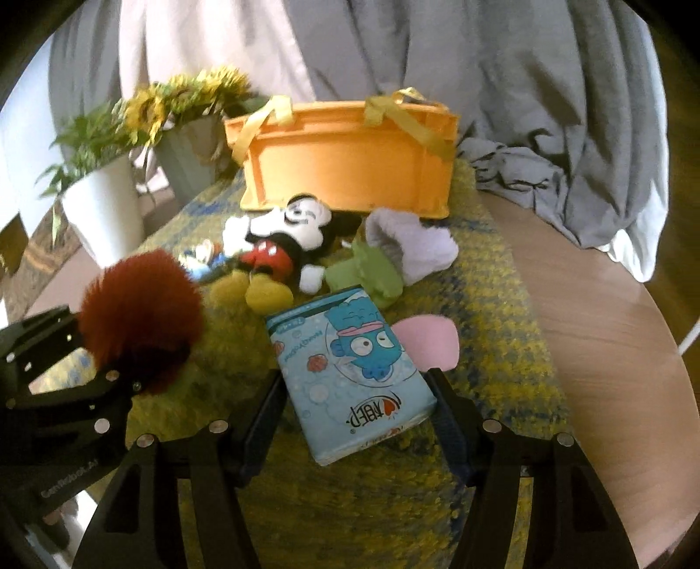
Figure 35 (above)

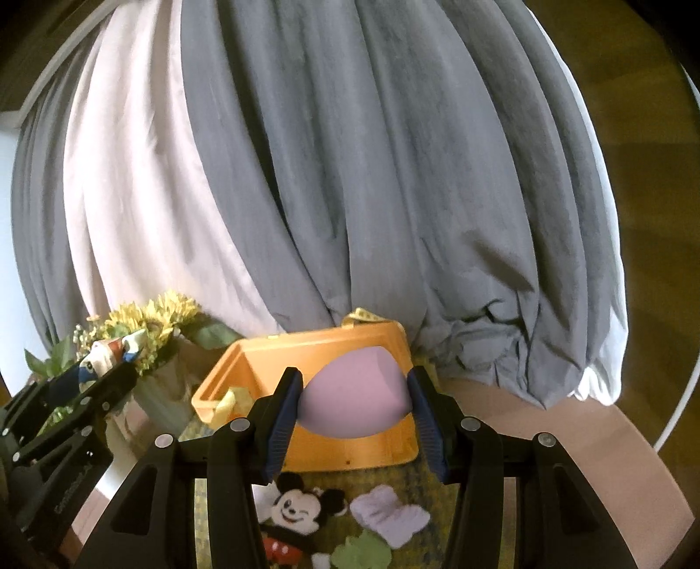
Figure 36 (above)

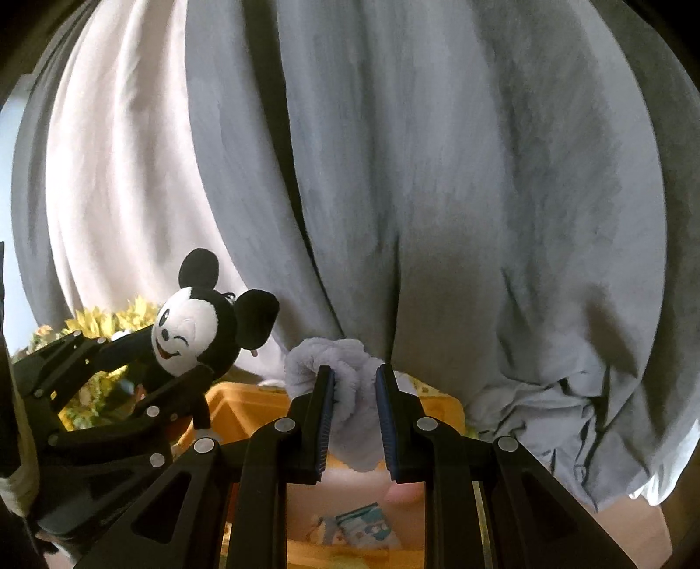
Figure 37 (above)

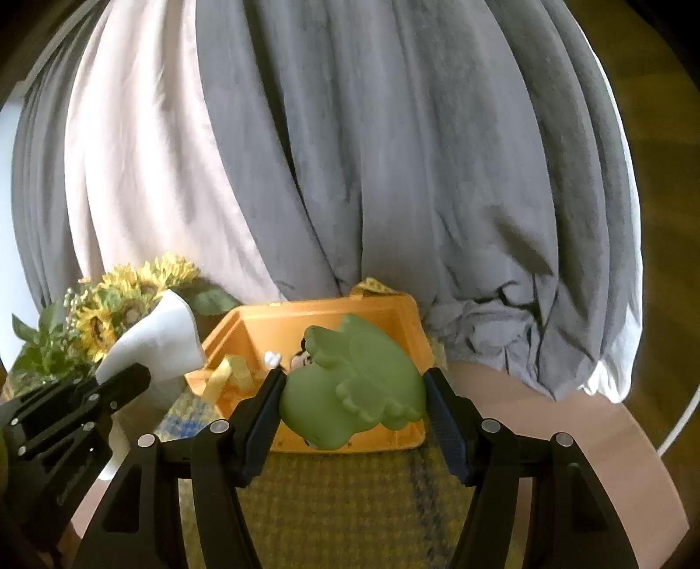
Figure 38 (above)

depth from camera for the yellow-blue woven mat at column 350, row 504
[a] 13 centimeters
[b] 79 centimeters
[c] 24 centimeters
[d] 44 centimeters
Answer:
[c] 24 centimeters
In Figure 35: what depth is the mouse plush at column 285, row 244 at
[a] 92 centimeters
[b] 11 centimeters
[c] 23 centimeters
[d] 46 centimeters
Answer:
[c] 23 centimeters
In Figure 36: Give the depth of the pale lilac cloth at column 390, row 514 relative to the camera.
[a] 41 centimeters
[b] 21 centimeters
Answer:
[b] 21 centimeters
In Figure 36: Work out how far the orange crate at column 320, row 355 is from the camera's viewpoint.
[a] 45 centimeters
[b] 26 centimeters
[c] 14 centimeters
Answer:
[a] 45 centimeters
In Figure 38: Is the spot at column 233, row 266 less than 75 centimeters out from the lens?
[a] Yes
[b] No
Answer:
[a] Yes
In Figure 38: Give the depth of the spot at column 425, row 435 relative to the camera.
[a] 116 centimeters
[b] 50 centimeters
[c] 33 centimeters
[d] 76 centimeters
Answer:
[c] 33 centimeters
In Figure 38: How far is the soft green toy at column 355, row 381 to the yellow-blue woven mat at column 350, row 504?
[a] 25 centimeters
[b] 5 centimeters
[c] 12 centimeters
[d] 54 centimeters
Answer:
[a] 25 centimeters
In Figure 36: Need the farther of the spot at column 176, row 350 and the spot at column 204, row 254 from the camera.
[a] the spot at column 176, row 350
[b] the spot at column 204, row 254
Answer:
[b] the spot at column 204, row 254
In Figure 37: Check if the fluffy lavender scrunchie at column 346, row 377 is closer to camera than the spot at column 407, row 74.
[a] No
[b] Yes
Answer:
[b] Yes
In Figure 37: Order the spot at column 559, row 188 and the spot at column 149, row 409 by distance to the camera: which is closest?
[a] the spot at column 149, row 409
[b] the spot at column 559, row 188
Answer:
[a] the spot at column 149, row 409
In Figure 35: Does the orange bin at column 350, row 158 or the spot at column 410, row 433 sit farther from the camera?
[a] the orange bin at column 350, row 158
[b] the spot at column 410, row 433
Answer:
[a] the orange bin at column 350, row 158
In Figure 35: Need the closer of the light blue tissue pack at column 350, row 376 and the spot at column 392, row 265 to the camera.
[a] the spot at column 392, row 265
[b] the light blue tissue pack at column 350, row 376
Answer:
[b] the light blue tissue pack at column 350, row 376
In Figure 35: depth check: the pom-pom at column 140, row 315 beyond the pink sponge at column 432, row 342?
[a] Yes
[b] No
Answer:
[b] No
